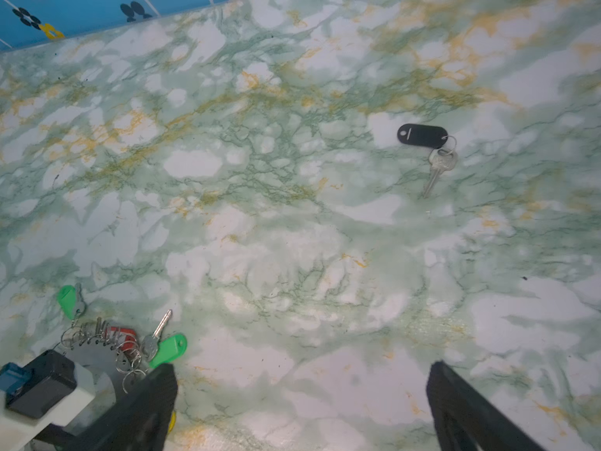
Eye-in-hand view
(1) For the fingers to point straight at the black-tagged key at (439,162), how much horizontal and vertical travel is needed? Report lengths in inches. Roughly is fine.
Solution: Right 6 inches and up 1 inch
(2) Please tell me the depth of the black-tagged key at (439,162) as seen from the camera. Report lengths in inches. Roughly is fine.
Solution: 10 inches
